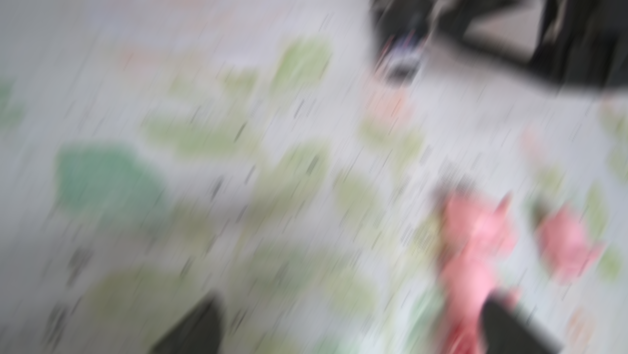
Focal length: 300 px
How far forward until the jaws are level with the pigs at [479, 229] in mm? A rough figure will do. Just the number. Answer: 78
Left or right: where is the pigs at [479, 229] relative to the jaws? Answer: right
